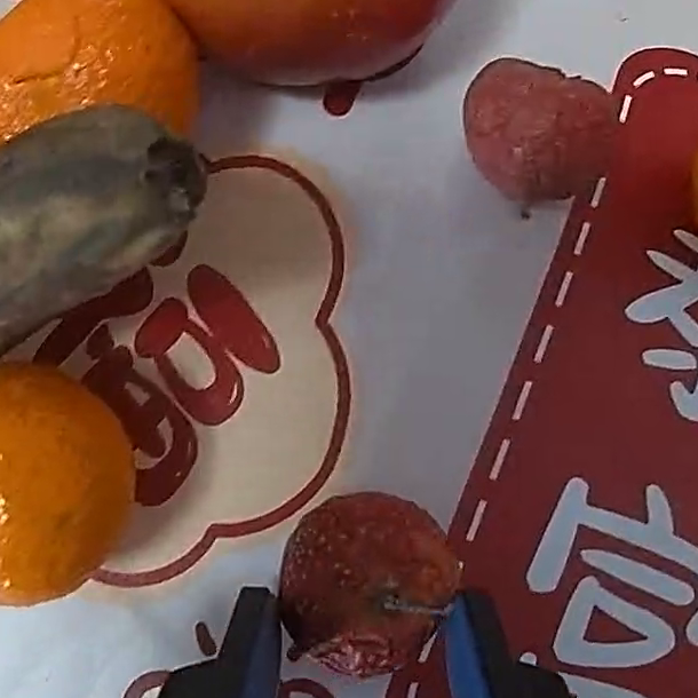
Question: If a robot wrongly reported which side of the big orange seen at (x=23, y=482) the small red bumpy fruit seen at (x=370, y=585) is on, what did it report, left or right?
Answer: left

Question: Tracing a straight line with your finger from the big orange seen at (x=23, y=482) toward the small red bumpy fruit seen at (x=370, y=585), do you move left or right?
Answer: right

